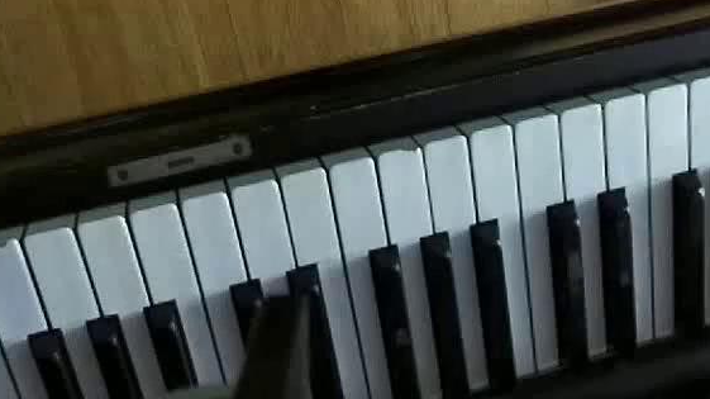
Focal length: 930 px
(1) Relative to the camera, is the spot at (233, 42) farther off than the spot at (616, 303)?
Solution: yes
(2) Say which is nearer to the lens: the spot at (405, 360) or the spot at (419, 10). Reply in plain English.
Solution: Of the spot at (405, 360) and the spot at (419, 10), nearest the camera position is the spot at (405, 360).
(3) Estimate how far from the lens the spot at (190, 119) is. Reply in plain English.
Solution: In this image, the depth of the spot at (190, 119) is roughly 46 cm.
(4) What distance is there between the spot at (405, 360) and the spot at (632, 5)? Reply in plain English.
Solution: Measured in 3D, the distance from the spot at (405, 360) to the spot at (632, 5) is 23 cm.
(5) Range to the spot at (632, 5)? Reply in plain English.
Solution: From where the picture was taken, the spot at (632, 5) is about 50 cm away.
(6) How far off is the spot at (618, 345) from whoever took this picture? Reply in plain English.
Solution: The range from the camera to the spot at (618, 345) is 51 cm.
